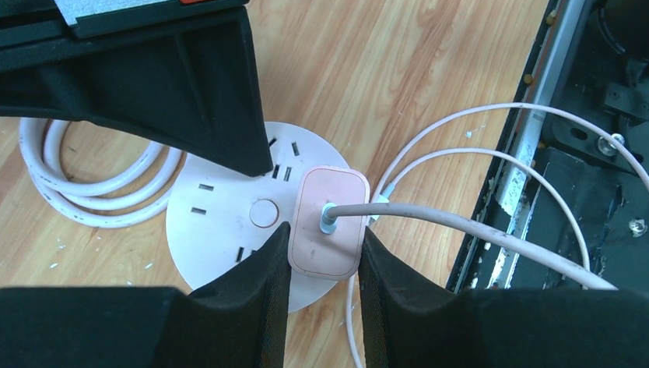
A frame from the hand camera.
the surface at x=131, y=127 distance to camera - 120 mm
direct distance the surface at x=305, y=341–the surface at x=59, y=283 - 144 mm
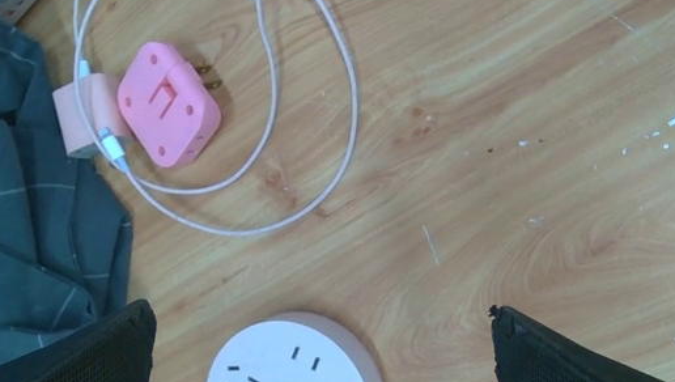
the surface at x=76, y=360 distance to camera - 98 mm
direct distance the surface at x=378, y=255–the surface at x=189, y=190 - 130 mm
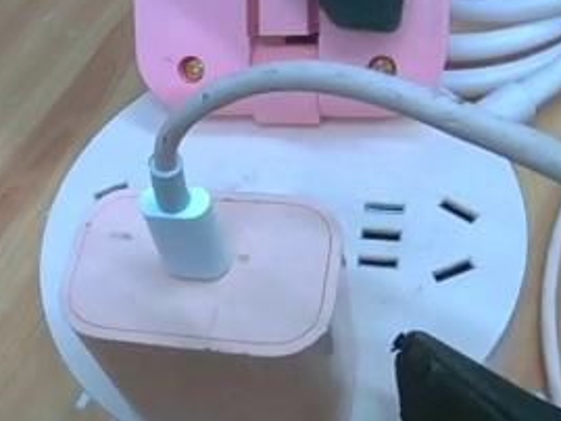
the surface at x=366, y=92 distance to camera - 107 mm
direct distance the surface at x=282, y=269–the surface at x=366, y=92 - 40 mm
